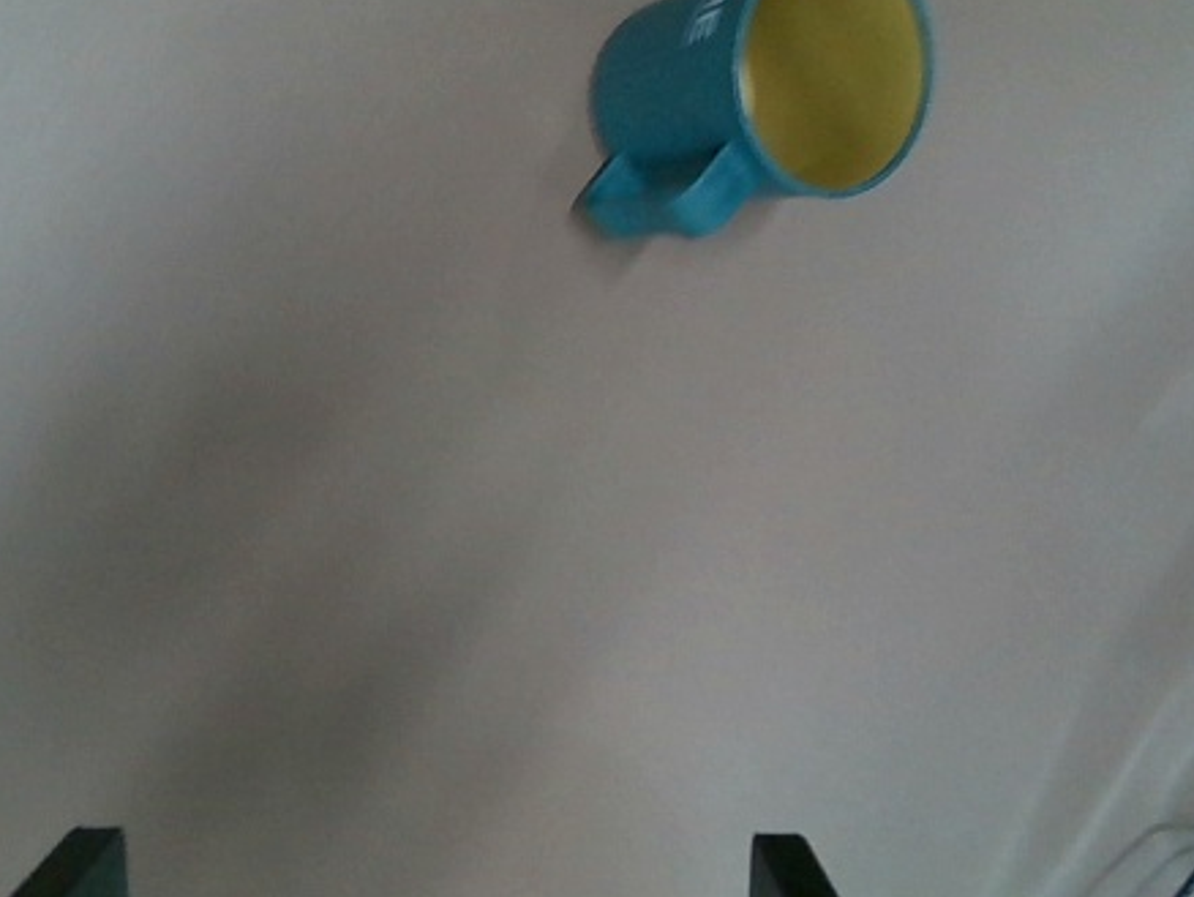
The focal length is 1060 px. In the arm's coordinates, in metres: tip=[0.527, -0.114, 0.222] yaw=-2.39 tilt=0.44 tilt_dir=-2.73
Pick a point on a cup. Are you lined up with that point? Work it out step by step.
Cup: at (772, 77)
Spot straight below the gripper: (209, 504)
Offset right in the image ≈ 0.214 m
Offset up in the image ≈ 0.143 m
Image right, in the arm's axes = (cos(yaw), sin(yaw)) = (cos(-2.39), sin(-2.39)) = (-0.731, -0.683)
Image up, in the arm's axes = (-sin(yaw), cos(yaw)) = (0.683, -0.731)
Move = offset right × image right + offset up × image up = 0.214 × (-0.731, -0.683) + 0.143 × (0.683, -0.731) = (-0.059, -0.251) m
Target = tip + move = (0.527, -0.114) + (-0.059, -0.251) = (0.468, -0.365) m
Distance to move = √((-0.059)² + (-0.251)²) = 0.258 m
Lined up (within 0.02 m)? 0.258 ≥ 0.02, so no
